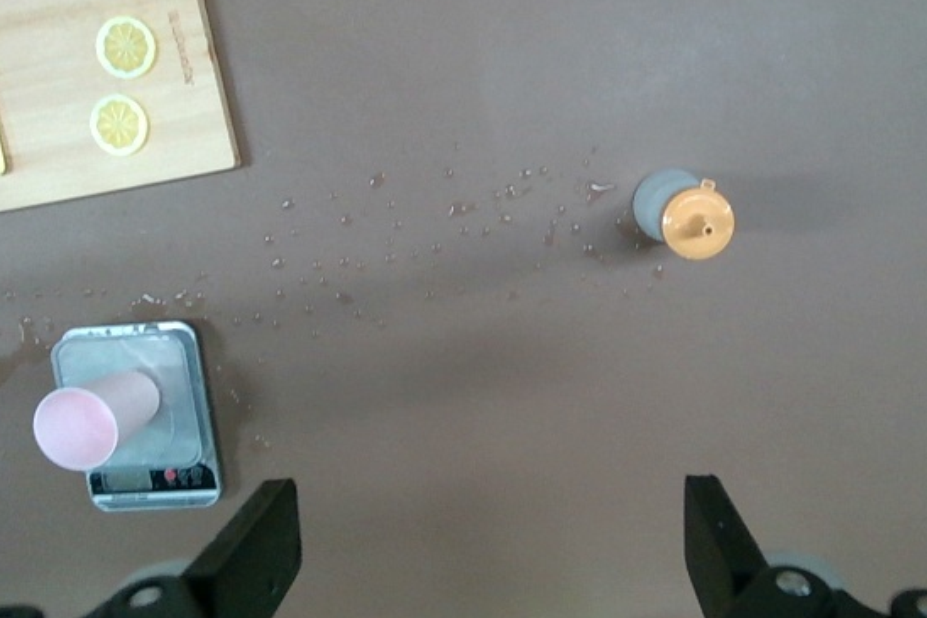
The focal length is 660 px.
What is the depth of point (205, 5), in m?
0.639
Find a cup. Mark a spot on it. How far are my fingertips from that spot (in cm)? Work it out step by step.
Where the fingertips would meet: pixel (493, 485), depth ~ 16.4 cm
Cup: pixel (80, 422), depth ~ 57.9 cm
Ahead = object depth - fingertip depth = 57.9 - 16.4 = 41.5 cm
Right of the fingertips ~ -39.7 cm
Down from the fingertips ~ 9.7 cm
Distance = sqrt(ahead**2 + right**2 + down**2) = sqrt(41.5**2 + (-39.7)**2 + 9.7**2) = 58.2 cm
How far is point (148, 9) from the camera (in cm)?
62.6
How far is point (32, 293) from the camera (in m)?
0.698
